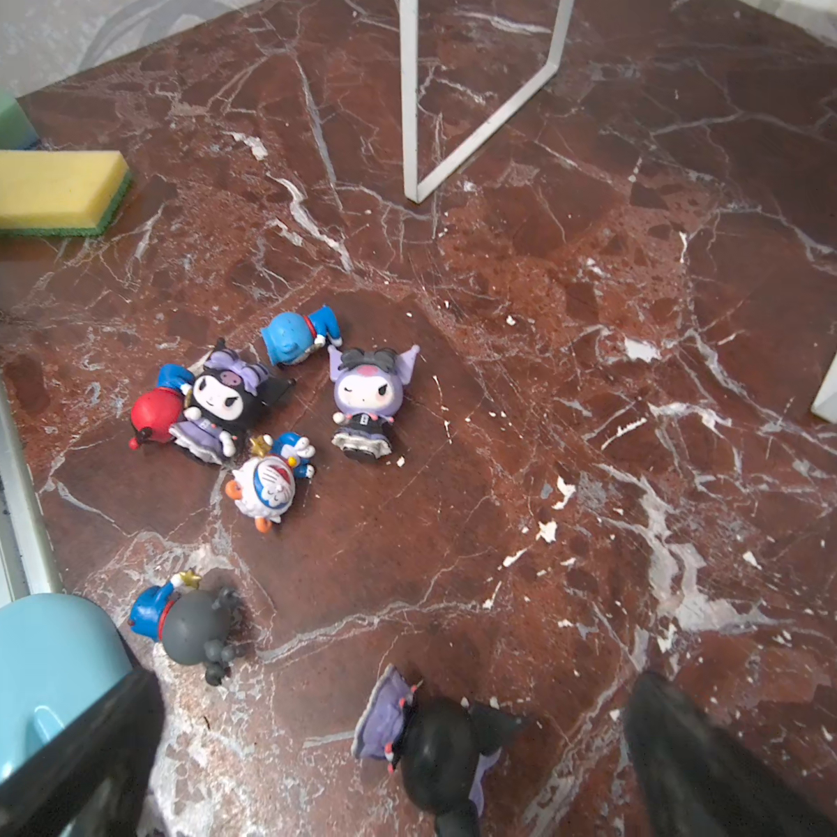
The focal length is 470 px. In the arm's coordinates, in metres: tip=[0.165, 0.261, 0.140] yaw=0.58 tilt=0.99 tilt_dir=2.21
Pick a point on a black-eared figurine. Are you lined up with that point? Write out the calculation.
Black-eared figurine: pixel (434, 746)
Where the gripper would land if lowered straight down: (406, 701)
Gap right in the picture ~ 0.011 m
Gap up in the picture ~ -0.014 m
Picture right, in the arm's axes = (cos(yaw), sin(yaw)) = (cos(0.58), sin(0.58)) = (0.836, 0.548)
Picture up, in the arm's axes = (-sin(yaw), cos(yaw)) = (-0.548, 0.836)
Move = gap right * picture right + gap up * picture up = 0.011 * (0.836, 0.548) + (-0.014) * (-0.548, 0.836) = (0.017, -0.006) m
Target = tip + move = (0.165, 0.261) + (0.017, -0.006) = (0.182, 0.255) m
Distance to move = sqrt(0.017**2 + (-0.006)**2) = 0.018 m
Lined up (within 0.02 m)? 0.018 < 0.02, so yes
